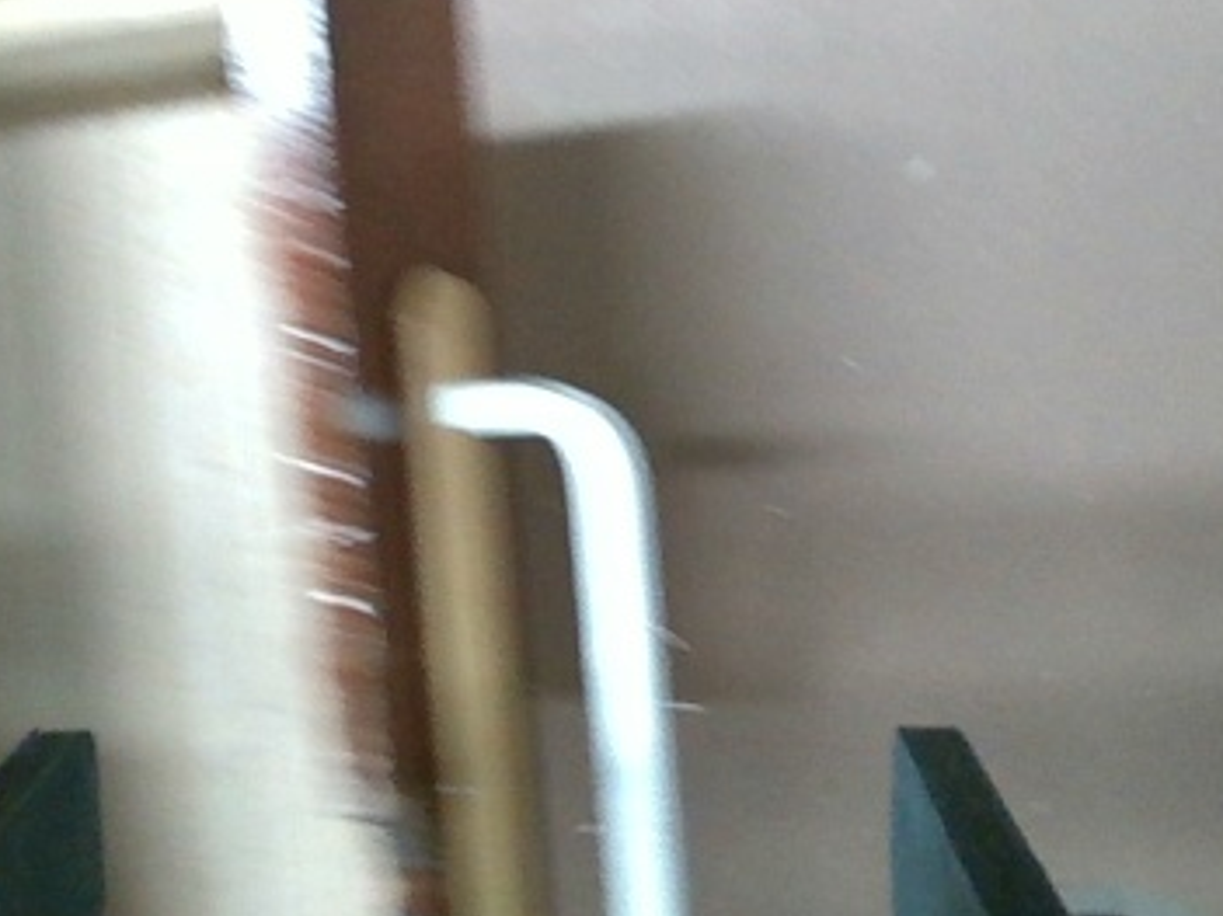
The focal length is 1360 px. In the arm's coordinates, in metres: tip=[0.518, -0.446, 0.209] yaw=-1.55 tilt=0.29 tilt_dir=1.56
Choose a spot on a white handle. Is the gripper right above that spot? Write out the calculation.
White handle: pixel (618, 743)
Where the gripper would land: (639, 589)
Gap right in the image: about -0.005 m
Gap up in the image: about -0.029 m
Image right, in the arm's axes = (cos(yaw), sin(yaw)) = (cos(-1.55), sin(-1.55)) = (0.021, -1.000)
Image up, in the arm's axes = (-sin(yaw), cos(yaw)) = (1.000, 0.021)
Move = gap right * image right + gap up * image up = -0.005 * (0.021, -1.000) + (-0.029) * (1.000, 0.021) = (-0.029, 0.004) m
Goal = tip + move = (0.518, -0.446) + (-0.029, 0.004) = (0.489, -0.442) m
Distance to move = sqrt((-0.029)^2 + 0.004^2) = 0.029 m
Lined up (within 0.02 m)? 0.029 >= 0.02, so no
